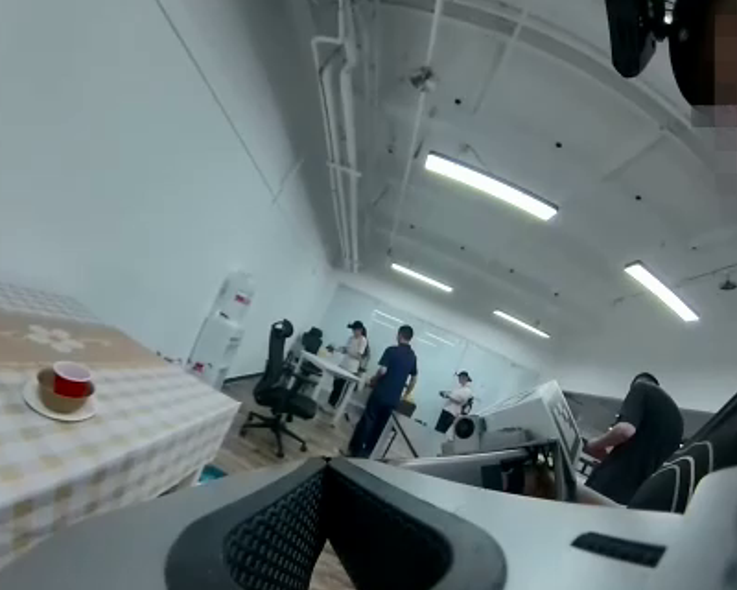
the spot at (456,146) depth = 2.96 meters
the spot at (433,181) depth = 3.74 meters
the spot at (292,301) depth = 4.17 meters
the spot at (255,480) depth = 0.08 meters
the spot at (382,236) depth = 5.69 meters
